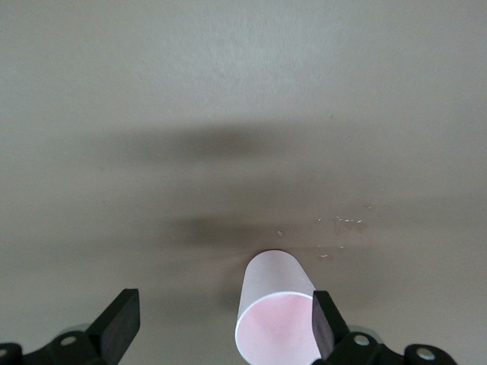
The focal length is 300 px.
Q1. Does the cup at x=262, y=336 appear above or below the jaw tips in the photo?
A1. The cup at x=262, y=336 appears below the jaw tips in the photo.

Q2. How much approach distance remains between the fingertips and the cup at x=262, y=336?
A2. 0.086 metres ahead.

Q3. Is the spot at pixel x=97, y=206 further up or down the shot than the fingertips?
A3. In the shot, the spot at pixel x=97, y=206 appears further up.

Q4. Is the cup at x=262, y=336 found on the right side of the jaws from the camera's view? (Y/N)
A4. Y

